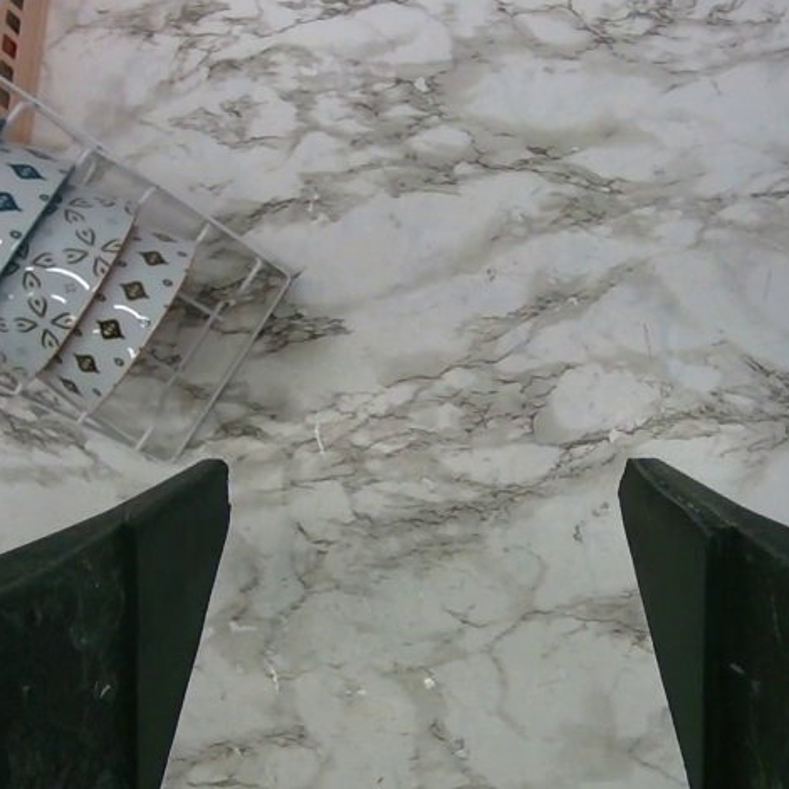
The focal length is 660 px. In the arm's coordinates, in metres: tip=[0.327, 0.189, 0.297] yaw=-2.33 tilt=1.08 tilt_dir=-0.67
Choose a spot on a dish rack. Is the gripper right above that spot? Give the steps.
Dish rack: pixel (234, 289)
Spot straight below the gripper: (507, 500)
Offset right in the image ≈ -0.189 m
Offset up in the image ≈ 0.149 m
Image right, in the arm's axes = (cos(yaw), sin(yaw)) = (cos(-2.33), sin(-2.33)) = (-0.688, -0.725)
Image up, in the arm's axes = (-sin(yaw), cos(yaw)) = (0.725, -0.688)
Move = offset right × image right + offset up × image up = -0.189 × (-0.688, -0.725) + 0.149 × (0.725, -0.688) = (0.238, 0.035) m
Target = tip + move = (0.327, 0.189) + (0.238, 0.035) = (0.565, 0.224) m
Distance to move = √(0.238² + 0.035²) = 0.241 m
Lined up (within 0.02 m)? 0.241 ≥ 0.02, so no
